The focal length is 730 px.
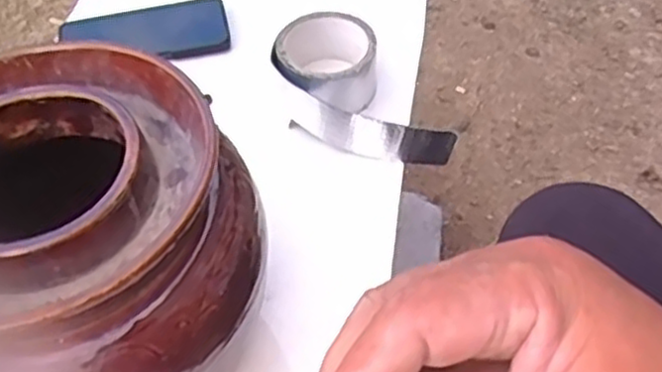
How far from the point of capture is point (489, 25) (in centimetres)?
128.3

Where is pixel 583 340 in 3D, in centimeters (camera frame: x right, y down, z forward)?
(6.7, 4.1, 19.3)

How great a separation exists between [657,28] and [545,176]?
1.398 ft

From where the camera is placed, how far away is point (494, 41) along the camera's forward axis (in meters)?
1.256

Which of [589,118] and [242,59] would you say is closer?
[242,59]

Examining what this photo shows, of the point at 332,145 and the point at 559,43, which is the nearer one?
the point at 332,145

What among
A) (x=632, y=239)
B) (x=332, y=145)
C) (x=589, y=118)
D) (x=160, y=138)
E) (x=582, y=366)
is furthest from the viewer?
(x=589, y=118)

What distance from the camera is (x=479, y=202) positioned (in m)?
1.029

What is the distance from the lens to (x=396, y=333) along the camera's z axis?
7.70 inches

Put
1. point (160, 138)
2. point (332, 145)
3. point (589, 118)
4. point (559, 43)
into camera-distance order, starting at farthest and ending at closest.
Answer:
point (559, 43), point (589, 118), point (332, 145), point (160, 138)

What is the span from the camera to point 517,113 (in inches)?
44.84

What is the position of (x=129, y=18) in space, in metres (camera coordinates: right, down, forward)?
(-0.206, -0.171, 0.745)

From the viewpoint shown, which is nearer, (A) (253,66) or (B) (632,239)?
(B) (632,239)

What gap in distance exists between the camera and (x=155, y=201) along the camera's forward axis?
0.385 m

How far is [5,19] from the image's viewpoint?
1337mm

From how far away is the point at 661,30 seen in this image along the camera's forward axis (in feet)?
4.142

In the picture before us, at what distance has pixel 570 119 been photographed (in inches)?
44.40

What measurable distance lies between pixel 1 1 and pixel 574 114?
1052mm

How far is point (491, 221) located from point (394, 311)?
33.28 inches

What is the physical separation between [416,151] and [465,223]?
0.418 meters

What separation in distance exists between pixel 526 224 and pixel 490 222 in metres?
0.523

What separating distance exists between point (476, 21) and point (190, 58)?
0.722m

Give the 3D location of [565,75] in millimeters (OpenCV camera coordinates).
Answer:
(388, -182, 1191)
